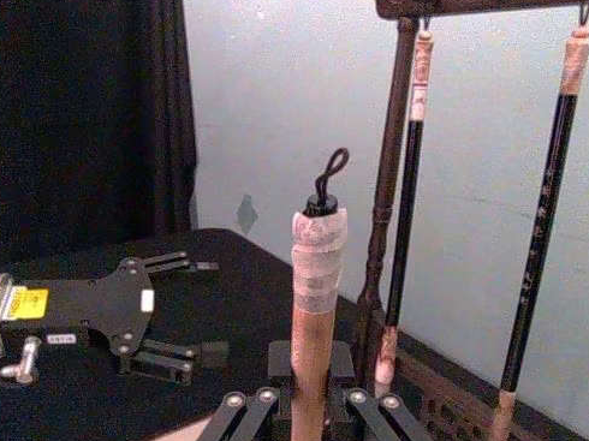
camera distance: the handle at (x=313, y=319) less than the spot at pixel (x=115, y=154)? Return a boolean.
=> True
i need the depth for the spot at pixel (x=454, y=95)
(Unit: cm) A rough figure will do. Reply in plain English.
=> The spot at pixel (x=454, y=95) lies at roughly 46 cm from the camera.
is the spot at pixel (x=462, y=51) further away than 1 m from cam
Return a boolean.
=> False
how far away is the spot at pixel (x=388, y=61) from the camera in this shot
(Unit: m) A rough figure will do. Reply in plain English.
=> The depth of the spot at pixel (x=388, y=61) is 0.52 m.
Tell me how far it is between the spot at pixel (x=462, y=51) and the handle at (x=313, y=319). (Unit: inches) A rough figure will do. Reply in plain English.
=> Going straight from the spot at pixel (x=462, y=51) to the handle at (x=313, y=319) covers 16 in.
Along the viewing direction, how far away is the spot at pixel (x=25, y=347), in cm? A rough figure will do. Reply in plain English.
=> The distance between the lens and the spot at pixel (x=25, y=347) is 30 cm.
